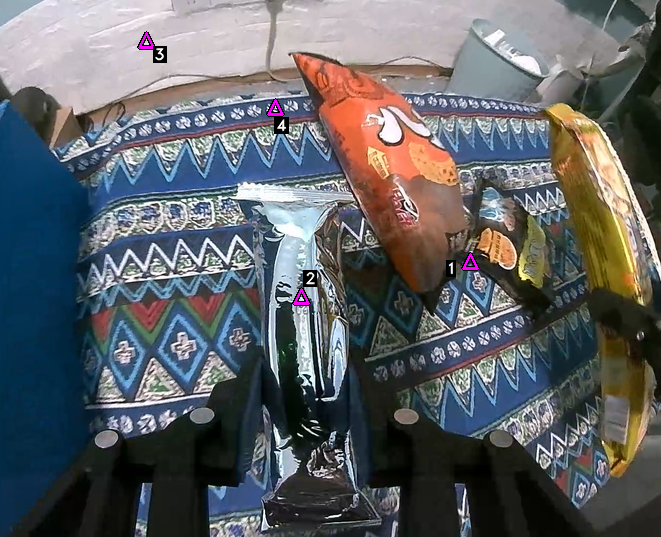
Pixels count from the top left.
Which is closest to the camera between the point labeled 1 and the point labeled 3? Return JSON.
{"value": "point labeled 1"}
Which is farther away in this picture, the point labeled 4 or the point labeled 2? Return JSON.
{"value": "point labeled 4"}
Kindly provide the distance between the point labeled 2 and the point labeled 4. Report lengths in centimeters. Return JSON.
{"value_cm": 18.4}
